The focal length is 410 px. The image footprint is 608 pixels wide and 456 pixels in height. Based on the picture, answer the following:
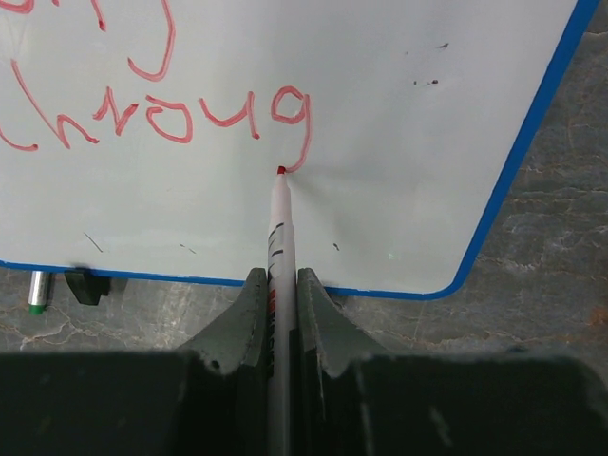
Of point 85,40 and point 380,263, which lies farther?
point 380,263

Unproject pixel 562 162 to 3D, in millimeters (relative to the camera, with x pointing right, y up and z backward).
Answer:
(159, 40, -257)

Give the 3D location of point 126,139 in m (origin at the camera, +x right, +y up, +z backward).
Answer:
(-0.078, 0.039, -0.177)

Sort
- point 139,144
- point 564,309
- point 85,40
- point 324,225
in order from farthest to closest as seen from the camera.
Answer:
point 564,309
point 324,225
point 139,144
point 85,40

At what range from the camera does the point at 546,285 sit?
25.9 cm

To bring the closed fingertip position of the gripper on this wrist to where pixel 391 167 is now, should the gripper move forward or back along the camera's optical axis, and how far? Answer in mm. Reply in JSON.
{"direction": "forward", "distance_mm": 25}

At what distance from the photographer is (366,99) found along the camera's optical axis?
0.153 metres

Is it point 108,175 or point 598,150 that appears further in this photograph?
point 598,150

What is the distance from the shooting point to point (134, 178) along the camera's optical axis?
193 mm

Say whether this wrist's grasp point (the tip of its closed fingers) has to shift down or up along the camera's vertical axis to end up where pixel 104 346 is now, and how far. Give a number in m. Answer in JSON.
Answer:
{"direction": "down", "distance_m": 0.066}

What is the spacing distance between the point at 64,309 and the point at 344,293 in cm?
20.2

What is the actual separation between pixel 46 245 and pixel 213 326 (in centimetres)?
19.9

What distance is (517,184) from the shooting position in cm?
25.9

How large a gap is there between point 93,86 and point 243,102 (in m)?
0.061

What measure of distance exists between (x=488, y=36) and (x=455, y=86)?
0.73 inches

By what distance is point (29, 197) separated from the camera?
0.687 ft

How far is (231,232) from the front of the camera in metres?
0.214

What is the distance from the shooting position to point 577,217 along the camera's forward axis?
0.257 meters

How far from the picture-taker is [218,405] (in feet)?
0.159

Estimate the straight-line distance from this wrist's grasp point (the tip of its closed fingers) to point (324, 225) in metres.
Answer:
0.060

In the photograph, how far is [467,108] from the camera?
15.2 cm

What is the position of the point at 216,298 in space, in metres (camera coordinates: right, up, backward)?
(-0.060, -0.048, -0.277)

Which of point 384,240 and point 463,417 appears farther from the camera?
point 384,240

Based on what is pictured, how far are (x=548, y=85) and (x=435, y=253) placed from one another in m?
0.093

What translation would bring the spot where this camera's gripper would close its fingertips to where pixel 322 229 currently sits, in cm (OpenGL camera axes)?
(1.5, 1.7, -5.6)

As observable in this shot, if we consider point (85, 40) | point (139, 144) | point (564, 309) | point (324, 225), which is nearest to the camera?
point (85, 40)

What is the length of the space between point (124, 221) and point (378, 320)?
0.166 m
